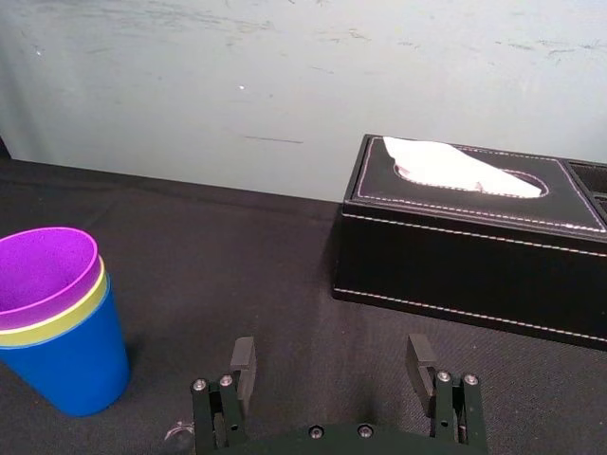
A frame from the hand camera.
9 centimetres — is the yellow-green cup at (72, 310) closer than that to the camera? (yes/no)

no

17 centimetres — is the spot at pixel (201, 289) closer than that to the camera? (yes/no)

no

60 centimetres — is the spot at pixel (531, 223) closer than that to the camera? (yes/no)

yes

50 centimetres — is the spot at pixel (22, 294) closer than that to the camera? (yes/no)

yes

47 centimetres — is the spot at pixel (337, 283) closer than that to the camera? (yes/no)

yes

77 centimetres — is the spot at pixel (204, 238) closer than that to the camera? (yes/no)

yes

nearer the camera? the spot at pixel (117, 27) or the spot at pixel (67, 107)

the spot at pixel (117, 27)

